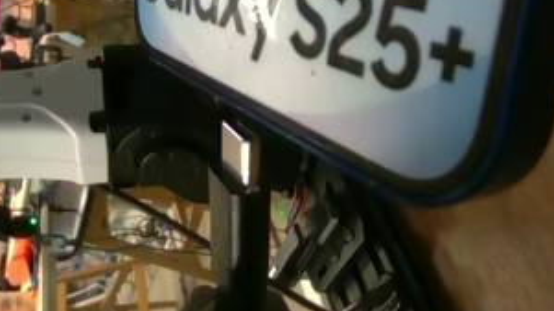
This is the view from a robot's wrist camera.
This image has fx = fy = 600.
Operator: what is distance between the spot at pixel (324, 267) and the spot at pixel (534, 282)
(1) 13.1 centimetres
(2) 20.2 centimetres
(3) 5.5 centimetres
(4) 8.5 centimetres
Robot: (1) 13.1 centimetres
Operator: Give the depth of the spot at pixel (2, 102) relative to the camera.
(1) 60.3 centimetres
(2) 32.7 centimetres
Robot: (2) 32.7 centimetres
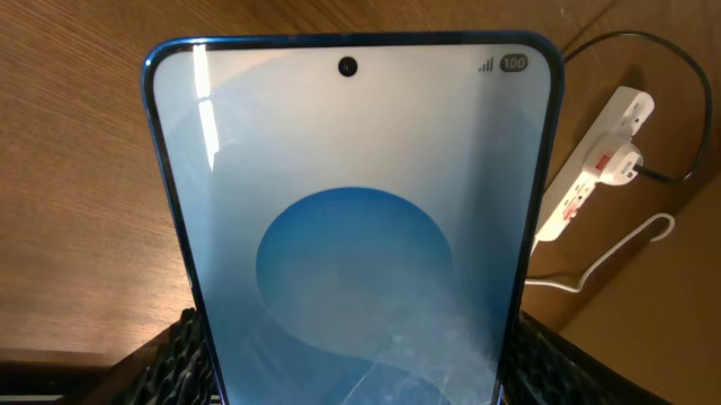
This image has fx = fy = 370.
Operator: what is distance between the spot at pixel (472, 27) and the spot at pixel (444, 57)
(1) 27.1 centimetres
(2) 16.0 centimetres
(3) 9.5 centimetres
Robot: (1) 27.1 centimetres
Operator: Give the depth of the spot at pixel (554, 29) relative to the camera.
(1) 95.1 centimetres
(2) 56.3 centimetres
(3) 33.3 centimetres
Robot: (3) 33.3 centimetres
